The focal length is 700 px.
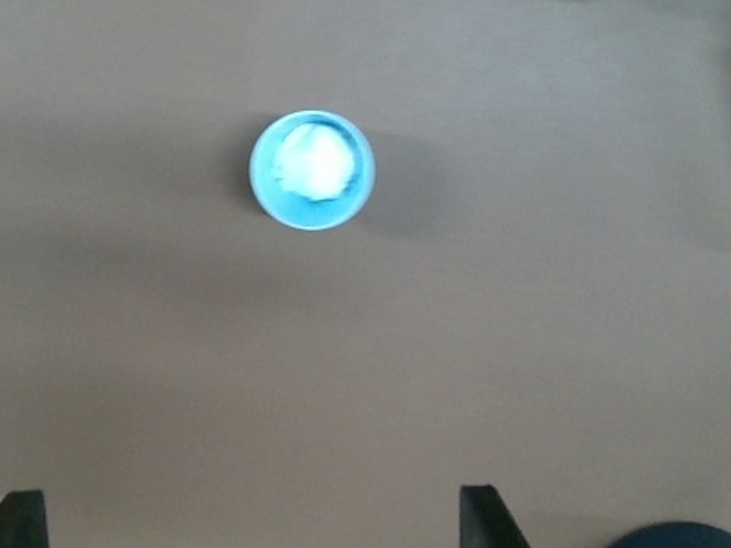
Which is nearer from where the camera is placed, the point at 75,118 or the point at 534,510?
the point at 75,118

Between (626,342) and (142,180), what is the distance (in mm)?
393

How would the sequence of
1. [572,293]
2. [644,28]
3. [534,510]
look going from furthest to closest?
[534,510] > [572,293] > [644,28]

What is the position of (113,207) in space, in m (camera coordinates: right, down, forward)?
(-0.197, -0.052, 0.530)

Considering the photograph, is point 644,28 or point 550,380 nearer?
point 644,28

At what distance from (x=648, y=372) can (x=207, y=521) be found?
0.38 m

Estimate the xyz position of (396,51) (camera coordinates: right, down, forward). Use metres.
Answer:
(0.022, -0.161, 0.504)

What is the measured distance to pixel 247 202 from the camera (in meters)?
0.53

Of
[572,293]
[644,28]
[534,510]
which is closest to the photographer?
[644,28]

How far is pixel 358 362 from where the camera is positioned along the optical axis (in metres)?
0.56

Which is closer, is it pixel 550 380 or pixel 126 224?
pixel 126 224

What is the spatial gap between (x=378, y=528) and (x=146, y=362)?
0.24m

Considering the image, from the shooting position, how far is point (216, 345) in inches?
22.03

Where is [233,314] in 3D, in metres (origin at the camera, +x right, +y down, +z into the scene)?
(-0.106, 0.032, 0.553)

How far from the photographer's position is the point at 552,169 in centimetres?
52.7

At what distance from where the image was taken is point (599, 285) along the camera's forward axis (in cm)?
54.9

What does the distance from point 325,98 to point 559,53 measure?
0.17m

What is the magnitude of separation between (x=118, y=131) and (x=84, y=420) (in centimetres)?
24.4

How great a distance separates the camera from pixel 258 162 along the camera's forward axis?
18.91 inches

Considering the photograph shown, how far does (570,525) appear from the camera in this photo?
0.60 meters

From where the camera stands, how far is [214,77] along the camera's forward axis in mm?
507

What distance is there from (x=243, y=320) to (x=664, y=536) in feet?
1.23

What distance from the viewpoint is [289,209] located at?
1.641ft
